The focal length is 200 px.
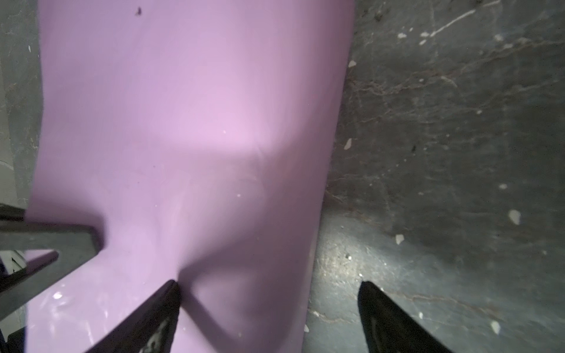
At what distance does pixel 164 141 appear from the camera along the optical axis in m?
0.082

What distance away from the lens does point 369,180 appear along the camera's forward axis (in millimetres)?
124

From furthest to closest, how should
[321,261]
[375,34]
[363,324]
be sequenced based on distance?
1. [321,261]
2. [375,34]
3. [363,324]

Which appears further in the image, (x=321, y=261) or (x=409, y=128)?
(x=321, y=261)

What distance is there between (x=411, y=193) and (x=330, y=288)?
0.081 m

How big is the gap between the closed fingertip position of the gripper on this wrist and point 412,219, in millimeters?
91

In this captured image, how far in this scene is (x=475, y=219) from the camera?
0.341 ft

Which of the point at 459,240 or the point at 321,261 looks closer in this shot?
the point at 459,240

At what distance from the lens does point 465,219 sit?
106mm

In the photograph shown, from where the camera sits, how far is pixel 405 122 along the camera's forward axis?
11.3 cm

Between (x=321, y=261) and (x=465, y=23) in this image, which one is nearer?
(x=465, y=23)

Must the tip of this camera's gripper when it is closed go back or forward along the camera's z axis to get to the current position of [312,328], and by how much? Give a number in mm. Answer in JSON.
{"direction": "forward", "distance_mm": 57}

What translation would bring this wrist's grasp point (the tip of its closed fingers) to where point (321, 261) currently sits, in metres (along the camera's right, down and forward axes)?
(0.038, 0.007, 0.048)

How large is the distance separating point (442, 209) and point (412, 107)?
0.184 ft

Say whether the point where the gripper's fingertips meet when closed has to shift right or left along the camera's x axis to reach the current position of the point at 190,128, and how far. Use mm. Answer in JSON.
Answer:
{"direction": "left", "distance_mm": 31}

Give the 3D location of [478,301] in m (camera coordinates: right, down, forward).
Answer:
(0.113, 0.063, 0.107)

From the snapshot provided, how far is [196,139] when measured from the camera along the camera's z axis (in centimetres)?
7.9

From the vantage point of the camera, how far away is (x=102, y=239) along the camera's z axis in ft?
0.315

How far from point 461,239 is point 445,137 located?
5.2cm

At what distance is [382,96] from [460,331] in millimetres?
133

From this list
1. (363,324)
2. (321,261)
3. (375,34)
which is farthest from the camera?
(321,261)

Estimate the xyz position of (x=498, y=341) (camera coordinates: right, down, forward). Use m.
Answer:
(0.121, 0.082, 0.105)

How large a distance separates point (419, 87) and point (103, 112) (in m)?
0.158

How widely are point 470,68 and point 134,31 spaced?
0.516 ft

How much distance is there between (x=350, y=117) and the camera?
12.4cm

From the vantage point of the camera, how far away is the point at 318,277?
0.475ft

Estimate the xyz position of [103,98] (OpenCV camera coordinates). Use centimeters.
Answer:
(-7.3, -3.2, 8.7)
